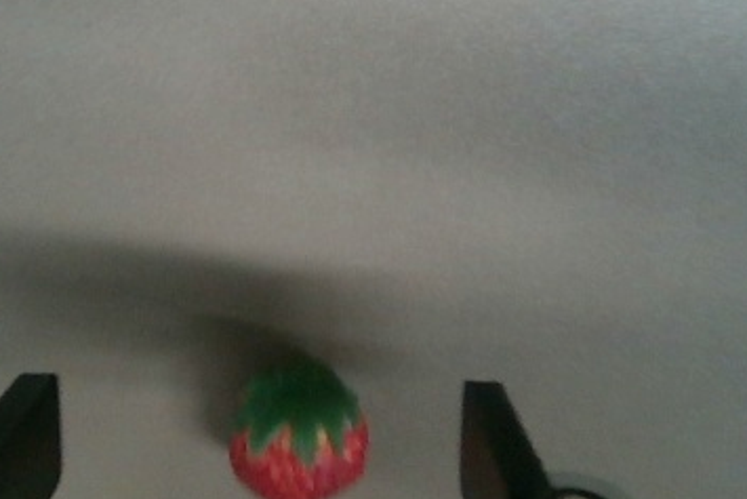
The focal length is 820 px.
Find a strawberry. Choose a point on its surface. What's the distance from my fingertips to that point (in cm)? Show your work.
Where the fingertips would meet: pixel (260, 437), depth ≈ 16.4 cm
Strawberry: pixel (301, 436), depth ≈ 17.1 cm
Forward = object depth - fingertip depth = 17.1 - 16.4 = 0.7 cm
Right of the fingertips ≈ 0.8 cm
Down from the fingertips ≈ 0.3 cm
Total distance = √(forward² + right² + down²) = √(0.7² + 0.8² + 0.3²) = 1.1 cm
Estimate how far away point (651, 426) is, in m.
0.197
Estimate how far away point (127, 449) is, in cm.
19.7
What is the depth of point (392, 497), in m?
0.201
